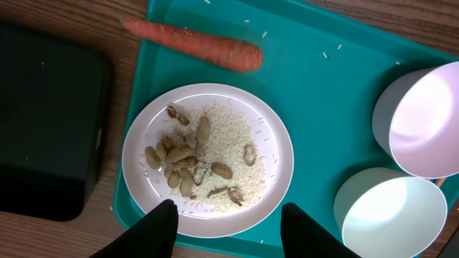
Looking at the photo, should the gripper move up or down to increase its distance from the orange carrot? down
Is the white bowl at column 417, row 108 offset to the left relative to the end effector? no
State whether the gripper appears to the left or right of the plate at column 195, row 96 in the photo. right
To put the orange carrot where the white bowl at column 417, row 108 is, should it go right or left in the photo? right
